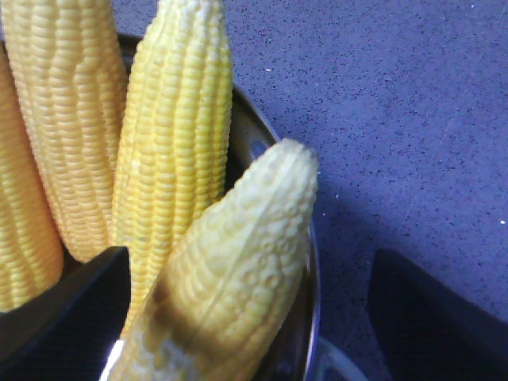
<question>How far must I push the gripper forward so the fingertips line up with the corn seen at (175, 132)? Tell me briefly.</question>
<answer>It's 5 centimetres.</answer>
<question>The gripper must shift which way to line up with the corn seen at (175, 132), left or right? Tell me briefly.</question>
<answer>The answer is left.</answer>
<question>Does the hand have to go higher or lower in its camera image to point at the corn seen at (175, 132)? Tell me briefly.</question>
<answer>Camera frame says up.</answer>
